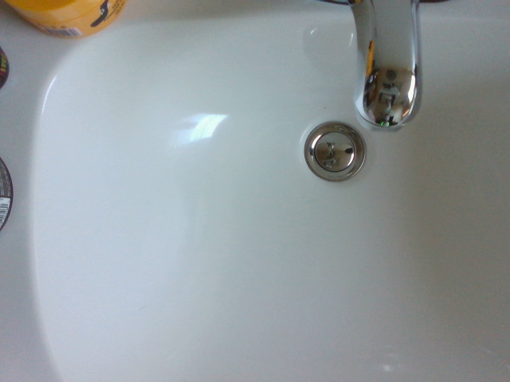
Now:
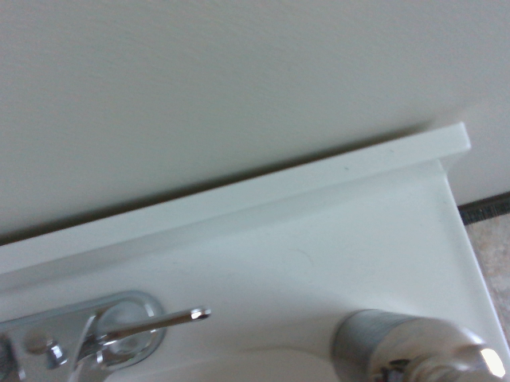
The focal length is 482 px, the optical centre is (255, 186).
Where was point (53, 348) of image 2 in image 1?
out of view
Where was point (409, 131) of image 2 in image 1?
out of view
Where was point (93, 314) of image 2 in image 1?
out of view
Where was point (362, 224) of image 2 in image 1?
out of view
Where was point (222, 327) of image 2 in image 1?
out of view
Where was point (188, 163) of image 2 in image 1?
out of view
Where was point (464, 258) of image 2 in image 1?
out of view
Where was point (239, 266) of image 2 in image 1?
out of view
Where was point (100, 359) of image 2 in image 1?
out of view
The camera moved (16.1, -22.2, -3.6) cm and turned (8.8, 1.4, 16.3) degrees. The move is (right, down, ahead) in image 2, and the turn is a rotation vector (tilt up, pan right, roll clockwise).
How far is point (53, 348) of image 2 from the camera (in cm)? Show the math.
In image 1: out of view, so can't triangulate
Depth by eye ≈ 31.7 cm
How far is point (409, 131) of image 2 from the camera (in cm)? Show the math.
In image 1: out of view, so can't triangulate
Depth by eye ≈ 33.4 cm
